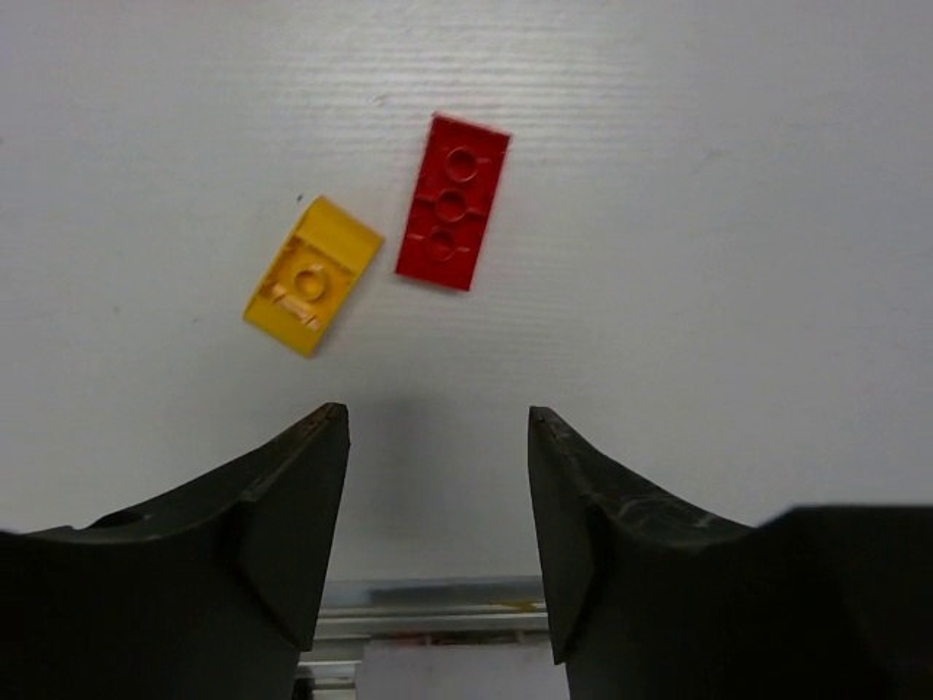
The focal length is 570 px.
Horizontal side of the fingertips where the yellow lego at pixel (328, 248) appears: left
As the camera sees it, getting the red lego at pixel (464, 153) to the yellow lego at pixel (328, 248) takes a move of 5.4 cm left, 3.6 cm down and 0.6 cm forward.
